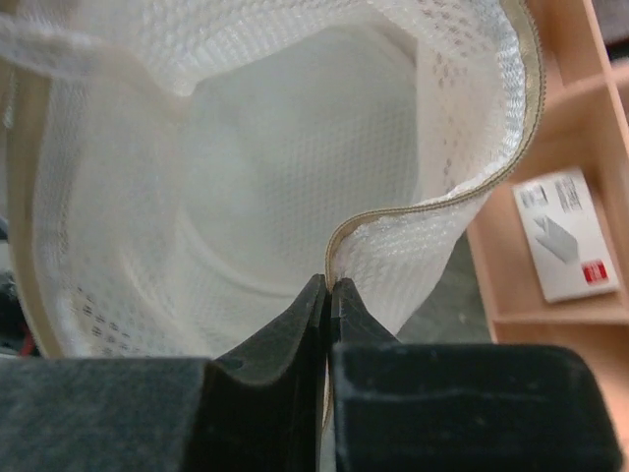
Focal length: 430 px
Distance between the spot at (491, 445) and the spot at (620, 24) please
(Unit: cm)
Best guess: 24.0 centimeters.
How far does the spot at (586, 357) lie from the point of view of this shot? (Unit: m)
0.205 meters, roughly.
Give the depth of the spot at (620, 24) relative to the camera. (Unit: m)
The camera is 0.190 meters from the spot at (620, 24).
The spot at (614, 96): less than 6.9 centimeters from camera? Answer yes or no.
No.
